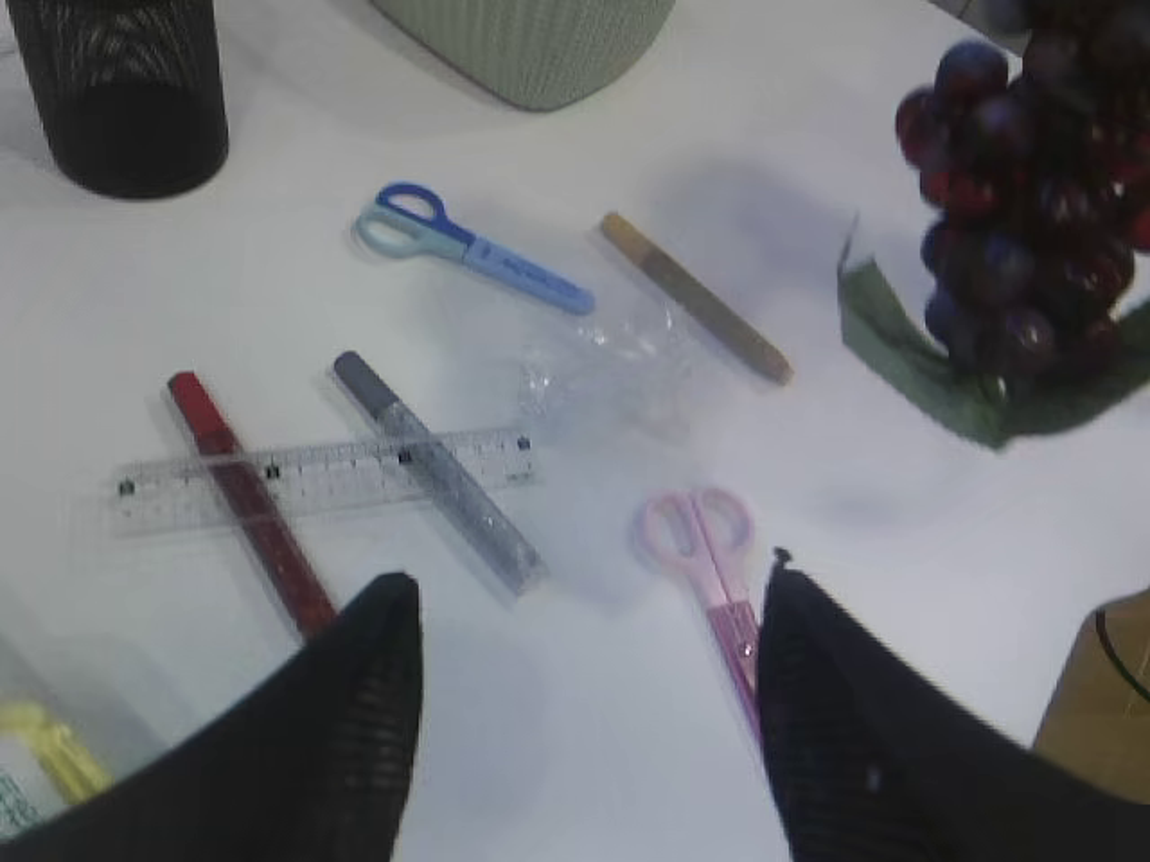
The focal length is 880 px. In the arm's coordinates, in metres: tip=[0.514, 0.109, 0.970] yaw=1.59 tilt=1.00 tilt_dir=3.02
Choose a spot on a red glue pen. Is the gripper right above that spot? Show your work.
Red glue pen: at (243, 503)
Going straight down, the gripper lands: below the picture
Gap right in the picture ≈ -0.087 m
Gap up in the picture ≈ 0.117 m
Picture right, in the arm's axes = (cos(yaw), sin(yaw)) = (cos(1.59), sin(1.59)) = (-0.019, 1.000)
Picture up, in the arm's axes = (-sin(yaw), cos(yaw)) = (-1.000, -0.019)
Move = gap right × picture right + gap up × picture up = -0.087 × (-0.019, 1.000) + 0.117 × (-1.000, -0.019) = (-0.115, -0.089) m
Goal = tip + move = (0.514, 0.109) + (-0.115, -0.089) = (0.399, 0.020) m
Distance to move = √((-0.115)² + (-0.089)²) = 0.145 m
Lined up (within 0.02 m)? 0.145 ≥ 0.02, so no
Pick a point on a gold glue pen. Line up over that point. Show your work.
Gold glue pen: at (694, 295)
Going straight down, the gripper lands: below the picture
Gap right in the picture ≈ 0.102 m
Gap up in the picture ≈ 0.266 m
Picture right, in the arm's axes = (cos(yaw), sin(yaw)) = (cos(1.59), sin(1.59)) = (-0.019, 1.000)
Picture up, in the arm's axes = (-sin(yaw), cos(yaw)) = (-1.000, -0.019)
Move = gap right × picture right + gap up × picture up = 0.102 × (-0.019, 1.000) + 0.266 × (-1.000, -0.019) = (-0.268, 0.097) m
Goal = tip + move = (0.514, 0.109) + (-0.268, 0.097) = (0.246, 0.206) m
Distance to move = √((-0.268)² + 0.097²) = 0.285 m
Lined up already (within 0.02 m)? 0.285 ≥ 0.02, so no
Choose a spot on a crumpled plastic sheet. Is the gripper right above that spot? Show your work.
Crumpled plastic sheet: at (611, 369)
Going straight down, the gripper lands: below the picture
Gap right in the picture ≈ 0.059 m
Gap up in the picture ≈ 0.215 m
Picture right, in the arm's axes = (cos(yaw), sin(yaw)) = (cos(1.59), sin(1.59)) = (-0.019, 1.000)
Picture up, in the arm's axes = (-sin(yaw), cos(yaw)) = (-1.000, -0.019)
Move = gap right × picture right + gap up × picture up = 0.059 × (-0.019, 1.000) + 0.215 × (-1.000, -0.019) = (-0.216, 0.055) m
Goal = tip + move = (0.514, 0.109) + (-0.216, 0.055) = (0.298, 0.164) m
Distance to move = √((-0.216)² + 0.055²) = 0.223 m
Lined up (within 0.02 m)? 0.223 ≥ 0.02, so no
